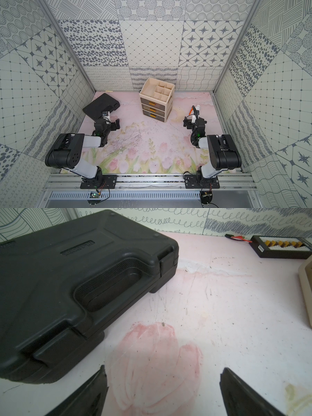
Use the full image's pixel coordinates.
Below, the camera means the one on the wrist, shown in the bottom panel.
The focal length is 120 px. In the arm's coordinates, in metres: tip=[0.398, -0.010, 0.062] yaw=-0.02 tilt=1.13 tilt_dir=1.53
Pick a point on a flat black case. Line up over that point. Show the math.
Flat black case: pixel (72, 280)
Going straight down, the gripper lands at: (162, 384)
Gap right in the picture ≈ -0.101 m
Gap up in the picture ≈ 0.082 m
Picture right, in the arm's axes = (cos(yaw), sin(yaw)) = (cos(-0.02), sin(-0.02)) = (1.000, -0.020)
Picture up, in the arm's axes = (-sin(yaw), cos(yaw)) = (0.020, 1.000)
Move = gap right × picture right + gap up × picture up = -0.101 × (1.000, -0.020) + 0.082 × (0.020, 1.000) = (-0.099, 0.084) m
New position = tip + move = (0.398, -0.010) + (-0.099, 0.084) = (0.299, 0.074) m
Length of the move = √((-0.099)² + 0.084²) = 0.130 m
Lined up before the move (within 0.02 m)? 0.130 ≥ 0.02, so no
